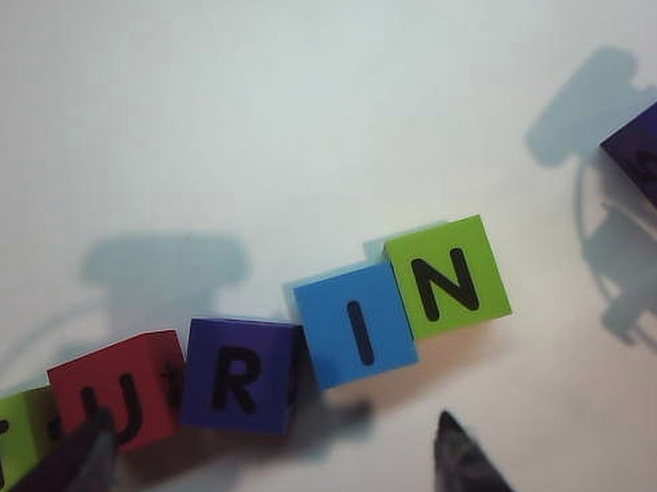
Tell me the along-axis distance from the gripper's tips to the purple block at 242,362. Use cm.
Answer: 14.9 cm
To center the gripper on the purple block at 242,362, go left or right?
Answer: Left
How much farther forward along the gripper's pointing direction is the red block at 132,377 than the fingertips, in cm?
Answer: 13.2 cm
Is the tool tip left of the red block at 132,377?
Answer: No
